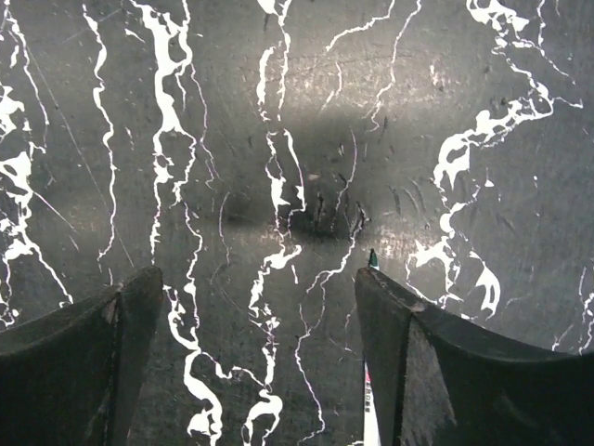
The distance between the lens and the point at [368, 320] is 12.9 cm.
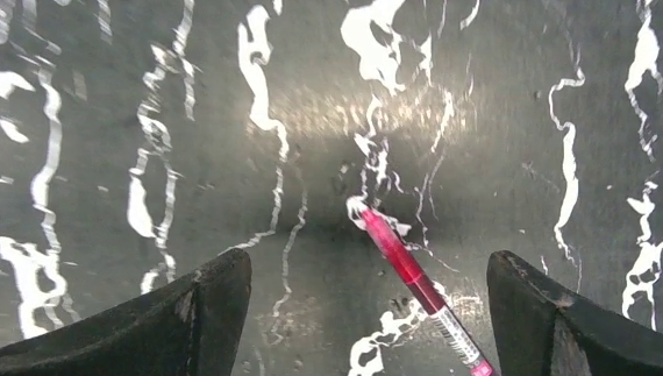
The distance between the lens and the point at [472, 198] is 23.0 cm.
